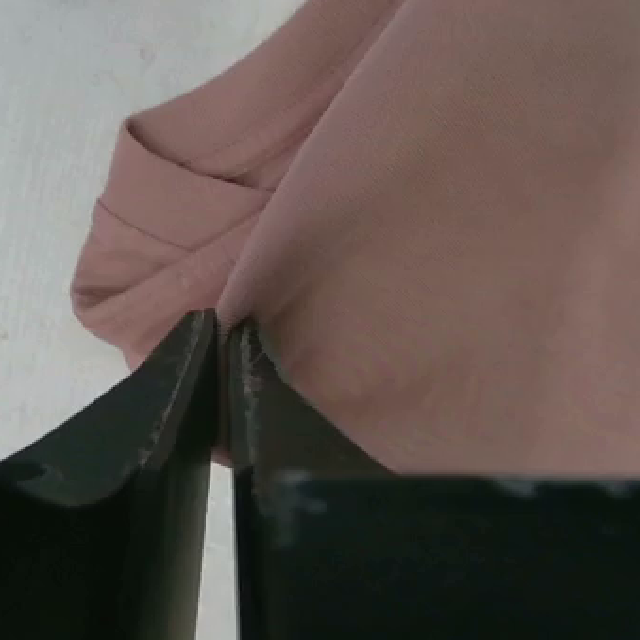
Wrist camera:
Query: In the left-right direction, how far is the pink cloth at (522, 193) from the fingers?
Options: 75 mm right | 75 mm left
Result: 75 mm right
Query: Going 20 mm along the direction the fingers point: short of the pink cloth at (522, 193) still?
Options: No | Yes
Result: Yes
